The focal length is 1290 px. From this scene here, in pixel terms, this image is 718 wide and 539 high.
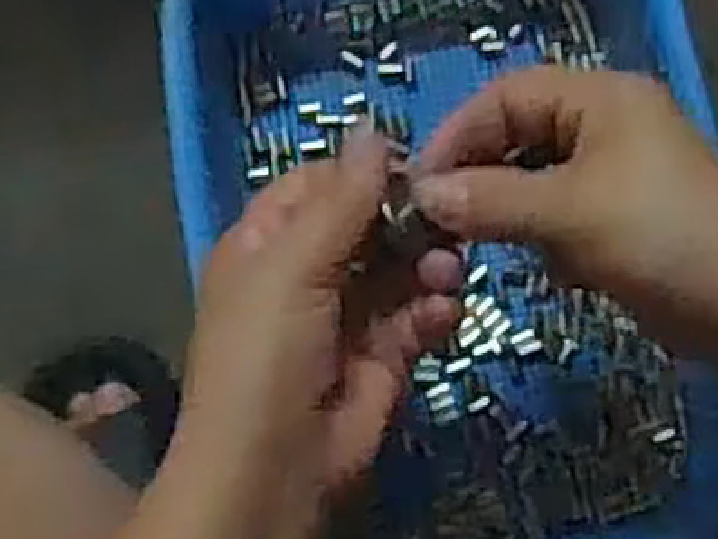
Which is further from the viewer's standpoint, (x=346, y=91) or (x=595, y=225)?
(x=346, y=91)

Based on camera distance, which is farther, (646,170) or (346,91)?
(346,91)

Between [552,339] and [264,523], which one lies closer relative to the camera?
[264,523]

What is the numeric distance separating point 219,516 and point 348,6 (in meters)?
0.281

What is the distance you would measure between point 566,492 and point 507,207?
0.181 m

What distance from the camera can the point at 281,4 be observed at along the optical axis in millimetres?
582

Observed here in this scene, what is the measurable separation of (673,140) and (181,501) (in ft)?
0.622

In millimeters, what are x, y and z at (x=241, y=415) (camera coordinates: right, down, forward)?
(-35, 44, 393)

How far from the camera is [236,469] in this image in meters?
0.389

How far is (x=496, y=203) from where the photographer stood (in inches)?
16.23

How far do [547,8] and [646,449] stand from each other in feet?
0.665

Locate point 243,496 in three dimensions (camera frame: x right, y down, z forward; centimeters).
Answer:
(-3.4, 6.8, 38.8)

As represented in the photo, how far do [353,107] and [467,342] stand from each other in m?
0.117

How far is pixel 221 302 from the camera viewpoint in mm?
414

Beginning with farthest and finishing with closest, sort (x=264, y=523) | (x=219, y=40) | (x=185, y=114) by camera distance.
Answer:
(x=219, y=40), (x=185, y=114), (x=264, y=523)

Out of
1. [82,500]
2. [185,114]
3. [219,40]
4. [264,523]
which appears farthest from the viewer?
[219,40]

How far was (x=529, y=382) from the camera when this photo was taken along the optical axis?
0.554 metres

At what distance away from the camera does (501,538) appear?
0.540 meters

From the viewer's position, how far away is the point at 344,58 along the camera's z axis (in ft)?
1.912

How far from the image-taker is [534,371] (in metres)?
0.555

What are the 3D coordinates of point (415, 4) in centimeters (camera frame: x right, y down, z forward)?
(2.6, -12.1, 58.7)

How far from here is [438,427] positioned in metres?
0.546

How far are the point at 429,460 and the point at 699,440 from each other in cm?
11.4
